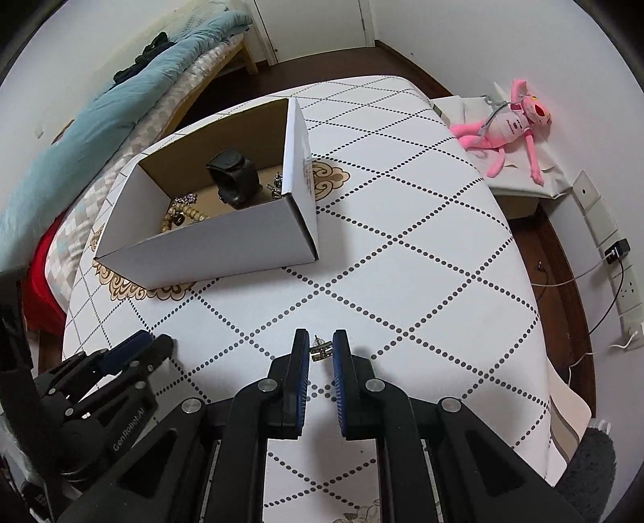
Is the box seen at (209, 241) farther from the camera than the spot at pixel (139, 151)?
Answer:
no
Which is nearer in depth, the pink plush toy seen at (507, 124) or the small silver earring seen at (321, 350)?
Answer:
the small silver earring
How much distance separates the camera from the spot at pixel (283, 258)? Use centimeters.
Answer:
about 17.0 centimeters
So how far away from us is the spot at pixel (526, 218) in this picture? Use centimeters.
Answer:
about 58.6 centimeters
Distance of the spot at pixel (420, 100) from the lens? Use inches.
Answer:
about 9.6 inches
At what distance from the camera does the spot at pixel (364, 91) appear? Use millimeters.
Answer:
about 273 millimeters
